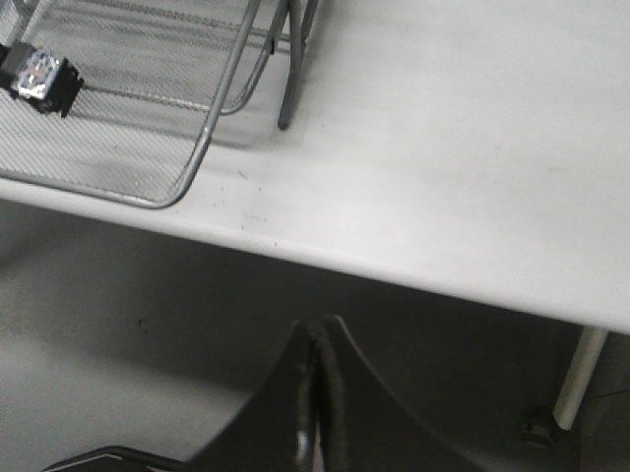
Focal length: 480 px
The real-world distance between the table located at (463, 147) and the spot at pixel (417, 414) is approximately 79.2 cm.
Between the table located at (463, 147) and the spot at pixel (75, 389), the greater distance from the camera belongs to the spot at pixel (75, 389).
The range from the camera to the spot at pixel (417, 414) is 105.9 cm.
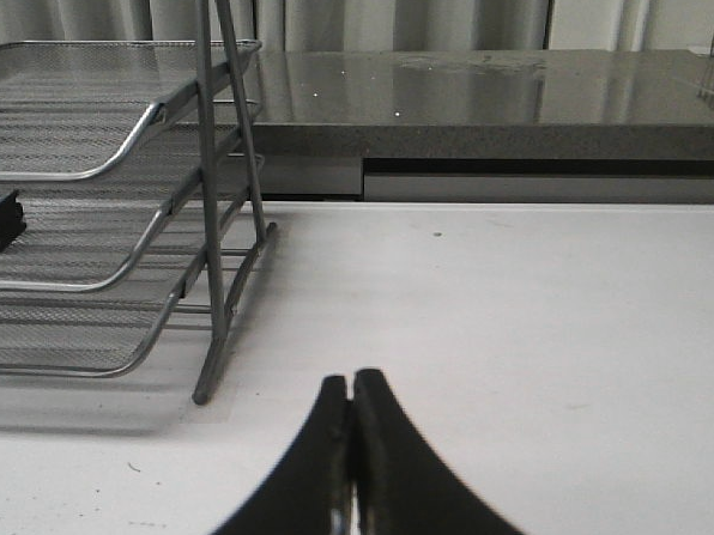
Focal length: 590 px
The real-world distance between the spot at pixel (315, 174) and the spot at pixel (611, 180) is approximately 33.9 cm.
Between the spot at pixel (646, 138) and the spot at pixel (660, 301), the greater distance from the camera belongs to the spot at pixel (646, 138).
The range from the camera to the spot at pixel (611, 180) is 68.0 cm.
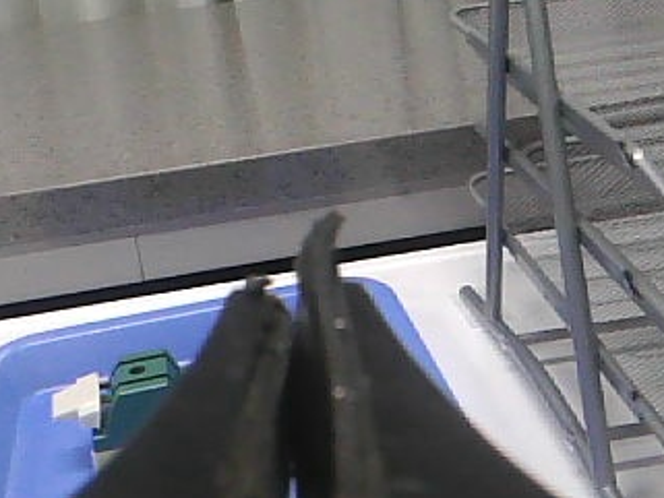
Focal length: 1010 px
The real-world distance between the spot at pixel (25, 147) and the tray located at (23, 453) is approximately 30.0 cm.
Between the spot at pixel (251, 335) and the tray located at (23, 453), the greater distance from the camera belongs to the tray located at (23, 453).
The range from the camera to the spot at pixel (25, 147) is 80.5 cm.
